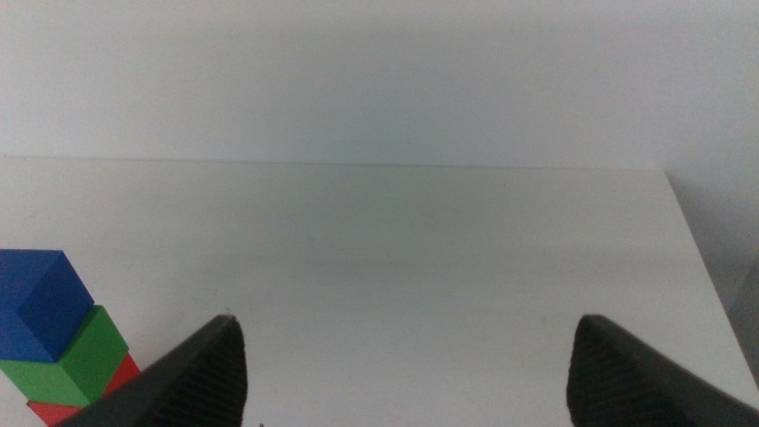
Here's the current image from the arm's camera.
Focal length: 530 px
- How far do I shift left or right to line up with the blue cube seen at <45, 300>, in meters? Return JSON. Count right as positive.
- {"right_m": -0.211}
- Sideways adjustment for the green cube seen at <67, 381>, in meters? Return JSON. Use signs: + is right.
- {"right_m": -0.211}
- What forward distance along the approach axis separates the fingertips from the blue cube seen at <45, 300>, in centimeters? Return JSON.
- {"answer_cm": 18.9}
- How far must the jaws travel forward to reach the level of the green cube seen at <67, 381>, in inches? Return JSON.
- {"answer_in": 7.5}
